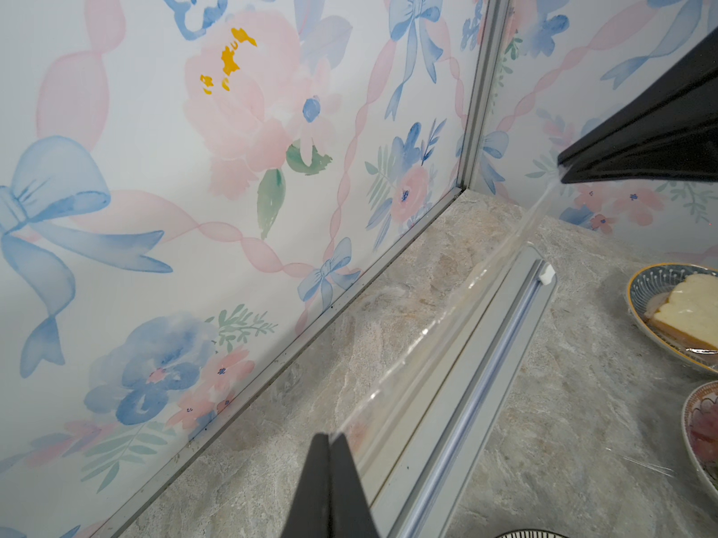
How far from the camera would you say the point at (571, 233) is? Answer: 27.2 inches
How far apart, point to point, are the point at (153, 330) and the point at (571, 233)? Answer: 31.1 inches
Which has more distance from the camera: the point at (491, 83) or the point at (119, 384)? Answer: The point at (491, 83)
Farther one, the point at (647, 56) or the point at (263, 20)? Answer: The point at (647, 56)
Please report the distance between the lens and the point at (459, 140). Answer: 30.5 inches
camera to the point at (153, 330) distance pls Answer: 13.1 inches
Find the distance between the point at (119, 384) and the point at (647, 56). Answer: 35.7 inches
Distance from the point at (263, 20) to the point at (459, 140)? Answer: 22.9 inches
